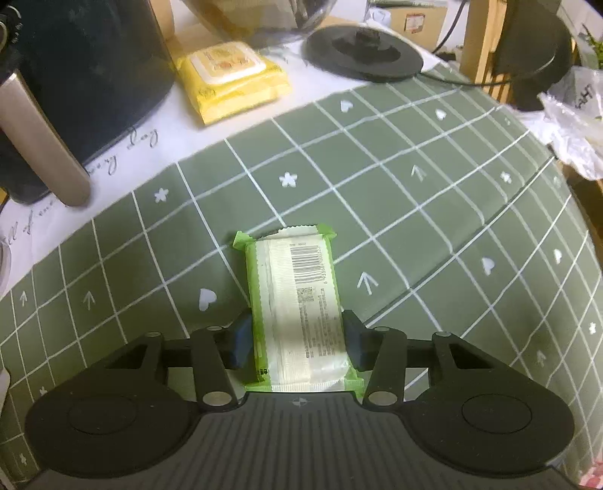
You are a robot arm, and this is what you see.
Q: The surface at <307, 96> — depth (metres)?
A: 0.254
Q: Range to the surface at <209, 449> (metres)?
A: 0.044
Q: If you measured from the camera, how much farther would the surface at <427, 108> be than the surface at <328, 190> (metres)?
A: 0.043
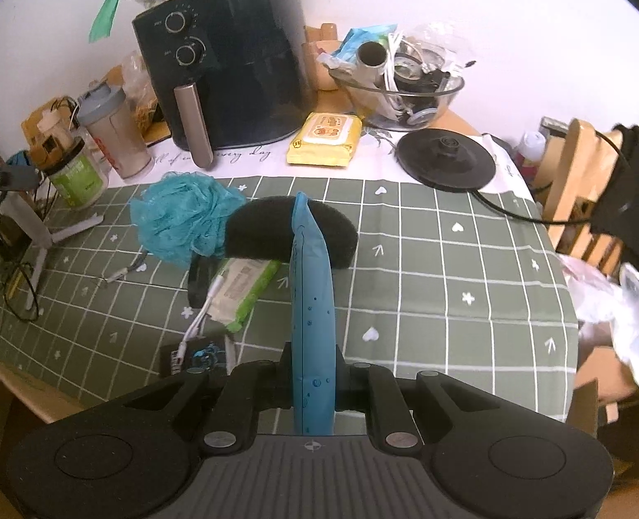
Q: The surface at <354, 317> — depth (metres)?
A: 0.290
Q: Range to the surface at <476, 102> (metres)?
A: 0.630
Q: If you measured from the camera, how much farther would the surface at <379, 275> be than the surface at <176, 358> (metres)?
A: 0.065
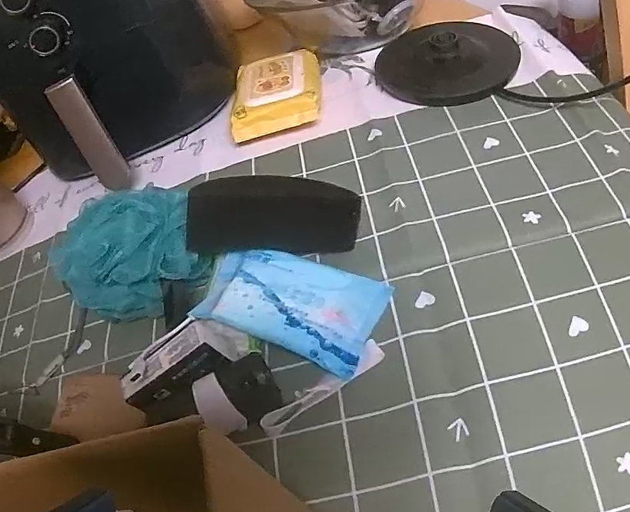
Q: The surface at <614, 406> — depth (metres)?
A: 0.309
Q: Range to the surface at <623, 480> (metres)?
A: 0.279
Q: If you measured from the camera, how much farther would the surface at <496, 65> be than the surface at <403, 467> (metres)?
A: 0.202
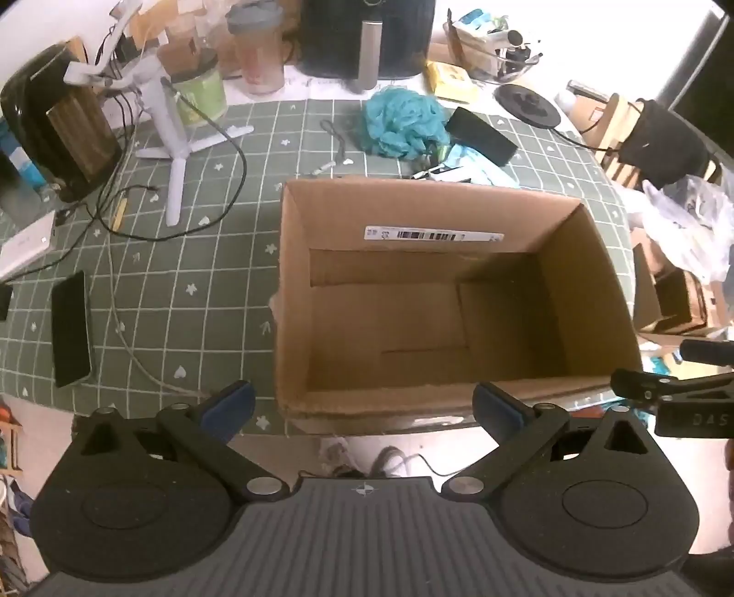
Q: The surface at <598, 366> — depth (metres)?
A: 0.243
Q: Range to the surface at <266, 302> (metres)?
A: 0.372
